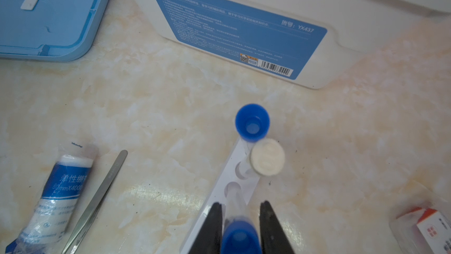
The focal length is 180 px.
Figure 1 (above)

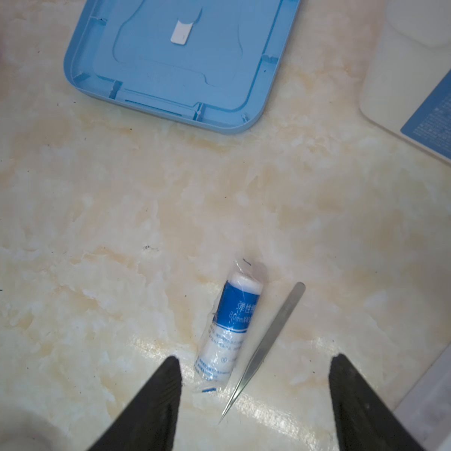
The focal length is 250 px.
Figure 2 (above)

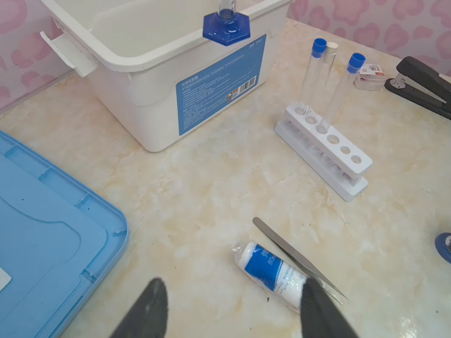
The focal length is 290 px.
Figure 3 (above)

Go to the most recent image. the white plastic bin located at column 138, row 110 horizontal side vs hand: left
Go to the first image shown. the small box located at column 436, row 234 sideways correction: 216 millimetres right
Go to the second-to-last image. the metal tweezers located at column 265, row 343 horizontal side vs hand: right
